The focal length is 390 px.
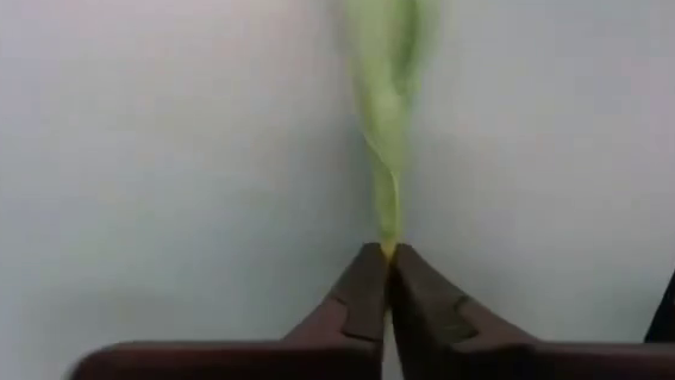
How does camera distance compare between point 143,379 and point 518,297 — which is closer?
point 143,379

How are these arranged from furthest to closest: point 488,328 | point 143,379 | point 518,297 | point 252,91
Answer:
point 518,297 → point 252,91 → point 488,328 → point 143,379

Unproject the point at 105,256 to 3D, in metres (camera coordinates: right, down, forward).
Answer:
(-0.070, 0.020, 0.118)

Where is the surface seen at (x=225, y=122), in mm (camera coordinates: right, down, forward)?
(-31, -19, 109)

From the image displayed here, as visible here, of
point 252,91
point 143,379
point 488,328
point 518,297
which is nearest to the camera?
point 143,379

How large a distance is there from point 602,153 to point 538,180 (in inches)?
0.85

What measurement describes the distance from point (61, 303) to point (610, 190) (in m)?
0.18

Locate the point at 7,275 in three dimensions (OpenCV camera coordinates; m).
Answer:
(-0.100, 0.026, 0.119)

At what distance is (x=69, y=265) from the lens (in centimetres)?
11.9

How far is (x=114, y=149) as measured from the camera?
0.360 ft

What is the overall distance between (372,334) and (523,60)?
3.61 inches

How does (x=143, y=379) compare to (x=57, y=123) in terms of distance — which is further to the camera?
(x=57, y=123)

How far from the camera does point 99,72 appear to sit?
0.10 metres

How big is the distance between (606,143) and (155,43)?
13.4 centimetres

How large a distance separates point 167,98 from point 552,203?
120 millimetres

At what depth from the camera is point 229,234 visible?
4.64 inches

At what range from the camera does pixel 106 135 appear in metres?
0.11

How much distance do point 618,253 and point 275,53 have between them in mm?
129

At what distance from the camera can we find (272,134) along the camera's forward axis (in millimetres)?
110

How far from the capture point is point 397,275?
0.286 ft

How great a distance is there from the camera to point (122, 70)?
10.4 centimetres

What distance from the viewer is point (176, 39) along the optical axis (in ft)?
0.34
